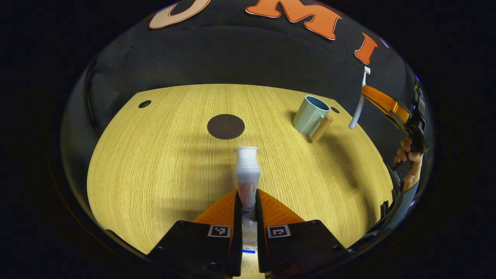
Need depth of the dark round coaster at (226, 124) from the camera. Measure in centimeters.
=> The z-distance from the camera to the dark round coaster at (226, 124) is 31.9 cm.
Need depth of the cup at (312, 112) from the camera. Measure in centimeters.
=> The z-distance from the camera to the cup at (312, 112) is 28.2 cm.
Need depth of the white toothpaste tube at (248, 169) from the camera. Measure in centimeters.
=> The z-distance from the camera to the white toothpaste tube at (248, 169) is 12.7 cm.
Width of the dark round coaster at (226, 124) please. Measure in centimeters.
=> The width of the dark round coaster at (226, 124) is 9.8 cm.
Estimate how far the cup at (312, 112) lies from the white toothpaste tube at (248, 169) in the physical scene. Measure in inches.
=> Between the white toothpaste tube at (248, 169) and the cup at (312, 112), the distance is 10.1 in.
